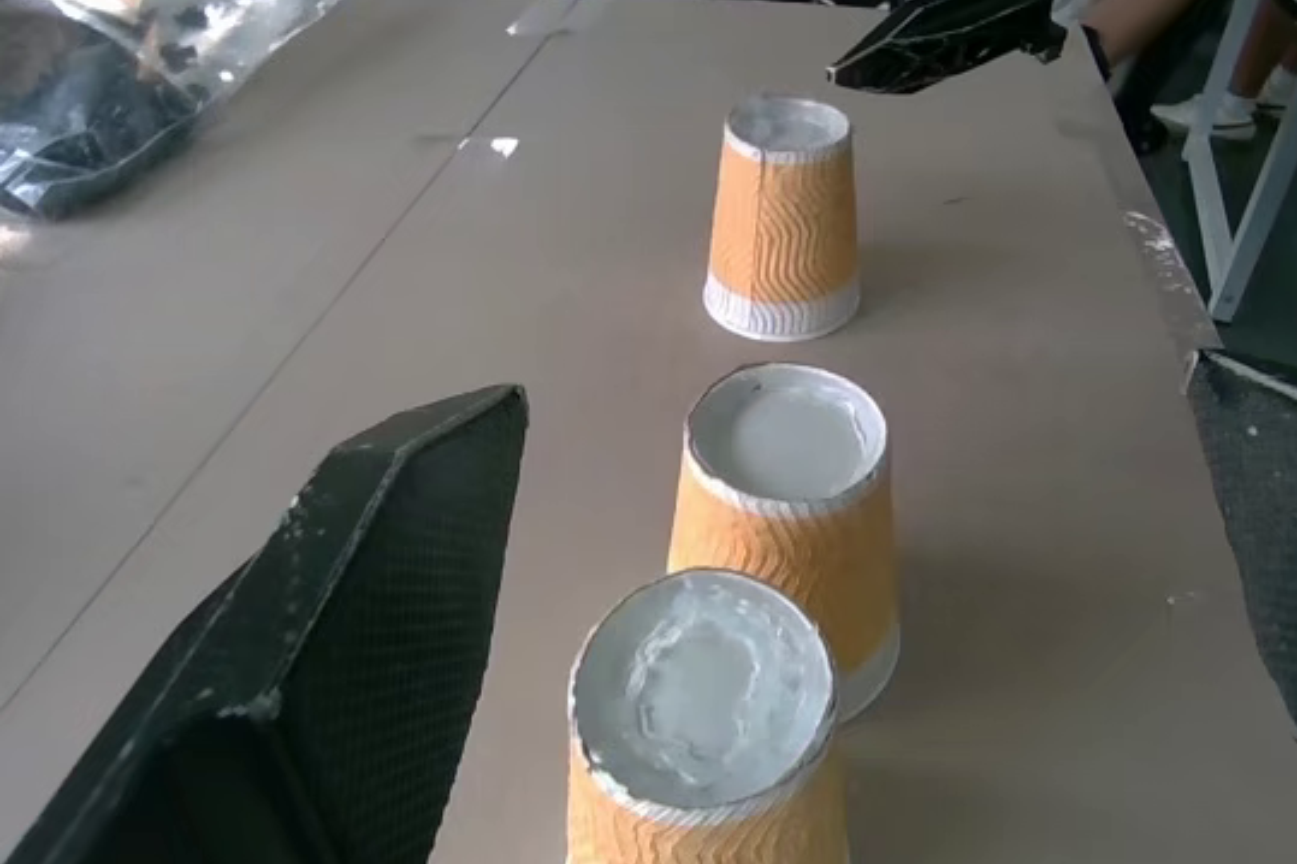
estimated width of the top cup @ (783, 282) (m):
0.058
the top cup @ (783, 282) distance from lens (m):
0.390
the top cup @ (783, 282) length estimate (m):
0.101
